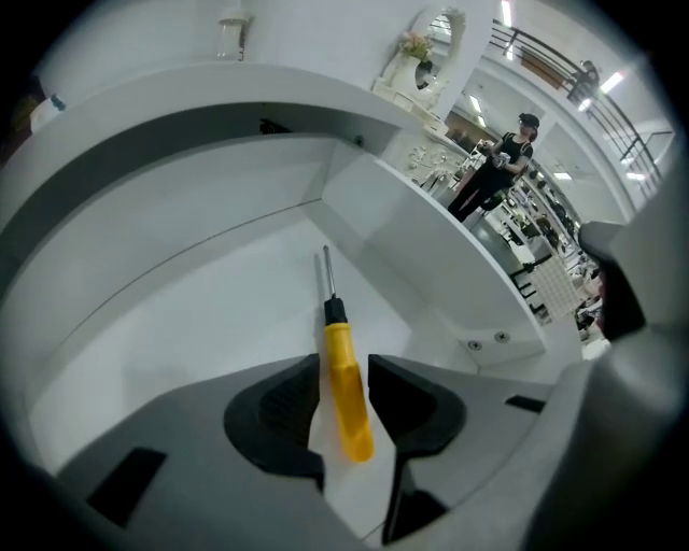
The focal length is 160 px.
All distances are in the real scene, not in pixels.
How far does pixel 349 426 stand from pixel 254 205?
20.2 centimetres

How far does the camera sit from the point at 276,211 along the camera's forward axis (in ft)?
0.552

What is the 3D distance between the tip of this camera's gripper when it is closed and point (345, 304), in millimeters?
42

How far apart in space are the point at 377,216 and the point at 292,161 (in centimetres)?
10.0

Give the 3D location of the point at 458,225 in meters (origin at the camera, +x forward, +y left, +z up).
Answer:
(0.112, -0.092, 0.041)

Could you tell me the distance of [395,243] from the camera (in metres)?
0.158

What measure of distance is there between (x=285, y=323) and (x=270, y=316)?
1.3 cm

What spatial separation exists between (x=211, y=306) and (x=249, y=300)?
0.031 metres

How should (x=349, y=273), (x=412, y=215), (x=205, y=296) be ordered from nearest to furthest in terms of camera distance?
1. (x=205, y=296)
2. (x=412, y=215)
3. (x=349, y=273)

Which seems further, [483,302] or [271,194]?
[271,194]

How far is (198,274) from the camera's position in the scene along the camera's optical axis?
11.1 cm

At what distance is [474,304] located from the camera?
12.4 cm

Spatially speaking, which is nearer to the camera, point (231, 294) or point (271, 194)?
point (231, 294)

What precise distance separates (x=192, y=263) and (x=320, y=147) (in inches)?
6.53

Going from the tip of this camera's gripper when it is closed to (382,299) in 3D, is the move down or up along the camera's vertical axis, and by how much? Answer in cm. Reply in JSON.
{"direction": "up", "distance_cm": 3.0}

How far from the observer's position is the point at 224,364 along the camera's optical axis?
0.091 m

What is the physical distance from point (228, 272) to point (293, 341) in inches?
3.15

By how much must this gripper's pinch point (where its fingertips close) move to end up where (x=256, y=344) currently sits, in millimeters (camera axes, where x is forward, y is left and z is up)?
(-5, 71, 3)

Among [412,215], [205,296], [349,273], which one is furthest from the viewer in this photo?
[349,273]

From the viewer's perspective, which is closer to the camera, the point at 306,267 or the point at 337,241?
the point at 306,267

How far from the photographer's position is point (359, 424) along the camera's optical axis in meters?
0.084

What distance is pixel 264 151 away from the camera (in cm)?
10.8

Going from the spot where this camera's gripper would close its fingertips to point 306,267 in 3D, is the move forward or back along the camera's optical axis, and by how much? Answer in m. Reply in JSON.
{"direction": "forward", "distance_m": 0.038}

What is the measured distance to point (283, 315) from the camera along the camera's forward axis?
12.1cm

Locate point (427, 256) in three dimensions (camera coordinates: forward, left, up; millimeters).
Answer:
(139, -78, 17)

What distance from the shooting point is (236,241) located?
0.451 ft

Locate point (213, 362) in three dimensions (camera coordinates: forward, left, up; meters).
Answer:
(0.089, 0.092, -0.061)
